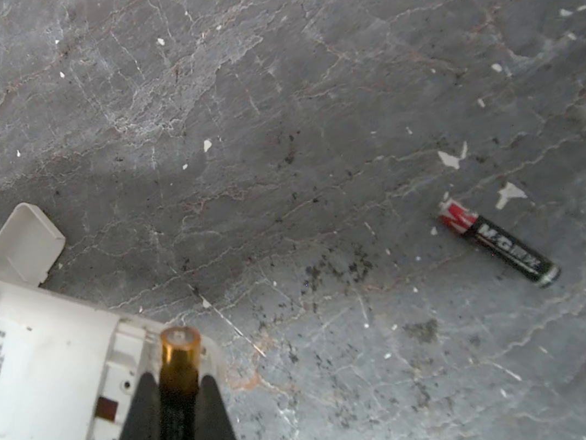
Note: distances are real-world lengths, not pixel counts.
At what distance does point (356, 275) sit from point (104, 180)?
0.474 ft

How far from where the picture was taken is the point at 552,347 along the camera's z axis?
0.591ft

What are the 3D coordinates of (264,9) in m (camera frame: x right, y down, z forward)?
(-0.016, -0.109, 0.197)

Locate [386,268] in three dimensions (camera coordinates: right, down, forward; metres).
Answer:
(0.038, 0.019, 0.185)

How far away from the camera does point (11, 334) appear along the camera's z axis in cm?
10.8

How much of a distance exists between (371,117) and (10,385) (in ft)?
0.598

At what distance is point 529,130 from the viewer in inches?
7.33

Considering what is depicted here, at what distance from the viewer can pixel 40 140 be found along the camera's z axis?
20.1 centimetres

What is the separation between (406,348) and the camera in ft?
0.598

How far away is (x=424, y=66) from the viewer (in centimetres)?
19.0

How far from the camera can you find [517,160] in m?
0.186

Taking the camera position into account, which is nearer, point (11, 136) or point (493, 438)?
point (493, 438)

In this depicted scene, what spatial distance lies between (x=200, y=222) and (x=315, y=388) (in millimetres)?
90

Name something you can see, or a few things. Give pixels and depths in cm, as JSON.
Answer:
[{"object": "remote control", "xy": [43, 365], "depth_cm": 10.8}, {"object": "battery", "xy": [178, 352], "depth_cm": 7.8}, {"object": "bench", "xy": [190, 81], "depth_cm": 19.7}]

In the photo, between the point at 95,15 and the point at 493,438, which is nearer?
the point at 493,438

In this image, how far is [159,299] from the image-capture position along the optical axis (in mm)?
190

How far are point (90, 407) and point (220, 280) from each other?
0.089 meters
